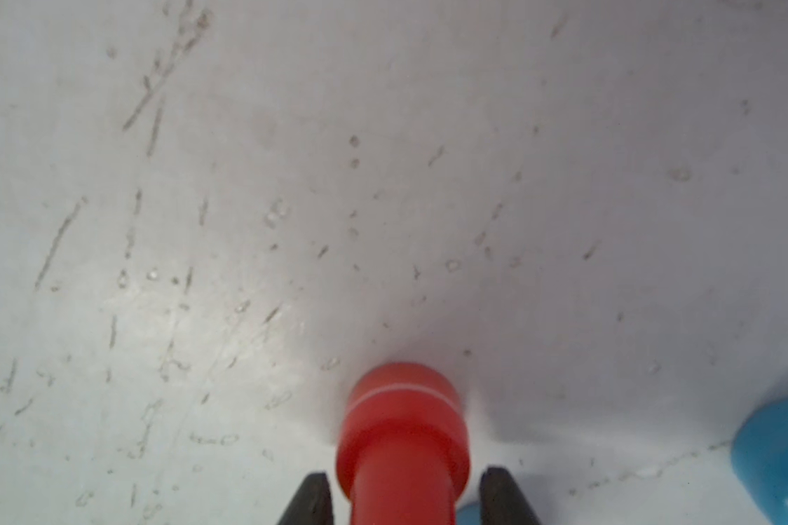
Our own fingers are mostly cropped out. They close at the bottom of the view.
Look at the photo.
What's the distance to the red stamp at pixel <397, 509> from the camera position?
[1] 7 cm
[2] 3 cm
Answer: [1]
